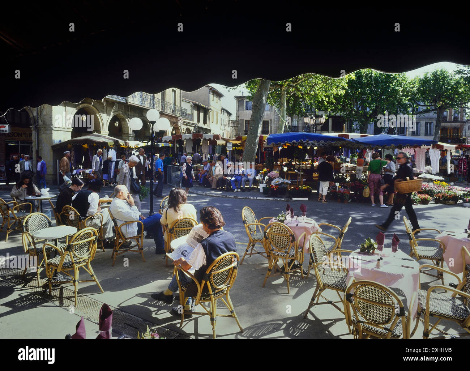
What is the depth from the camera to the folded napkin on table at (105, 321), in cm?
167.0
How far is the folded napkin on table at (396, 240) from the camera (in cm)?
381.4
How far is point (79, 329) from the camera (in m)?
1.618
